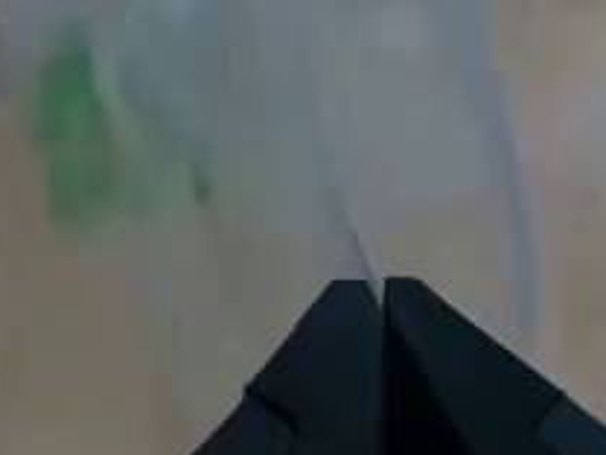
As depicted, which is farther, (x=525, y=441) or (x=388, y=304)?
(x=388, y=304)

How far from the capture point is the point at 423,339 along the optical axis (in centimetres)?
8.7

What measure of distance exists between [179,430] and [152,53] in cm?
12.9

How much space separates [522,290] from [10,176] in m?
0.166

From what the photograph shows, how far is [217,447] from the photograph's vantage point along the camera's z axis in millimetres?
68

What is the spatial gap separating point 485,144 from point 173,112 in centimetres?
11.2

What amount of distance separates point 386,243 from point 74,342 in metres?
0.104

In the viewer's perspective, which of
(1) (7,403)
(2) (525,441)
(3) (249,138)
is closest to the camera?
(2) (525,441)

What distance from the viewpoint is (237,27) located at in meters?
0.336

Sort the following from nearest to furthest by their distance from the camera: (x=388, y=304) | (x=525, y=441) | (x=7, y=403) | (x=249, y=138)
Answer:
(x=525, y=441) → (x=388, y=304) → (x=7, y=403) → (x=249, y=138)

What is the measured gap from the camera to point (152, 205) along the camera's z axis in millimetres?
291

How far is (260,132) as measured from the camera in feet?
1.037

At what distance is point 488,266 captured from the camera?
0.315m

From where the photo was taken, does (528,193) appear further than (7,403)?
Yes

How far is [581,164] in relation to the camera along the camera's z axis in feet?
1.143

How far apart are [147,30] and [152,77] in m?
0.020

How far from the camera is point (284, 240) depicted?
29.8cm

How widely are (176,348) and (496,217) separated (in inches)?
4.79

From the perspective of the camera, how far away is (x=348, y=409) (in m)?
0.074

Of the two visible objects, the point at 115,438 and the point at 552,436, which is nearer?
the point at 552,436

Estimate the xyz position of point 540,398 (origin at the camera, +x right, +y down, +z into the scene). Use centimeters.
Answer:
(1.8, 1.3, 7.6)

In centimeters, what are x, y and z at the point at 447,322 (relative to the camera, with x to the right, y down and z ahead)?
(1.4, 0.9, 9.2)

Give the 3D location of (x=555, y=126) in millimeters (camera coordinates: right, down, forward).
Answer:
(93, -38, 354)
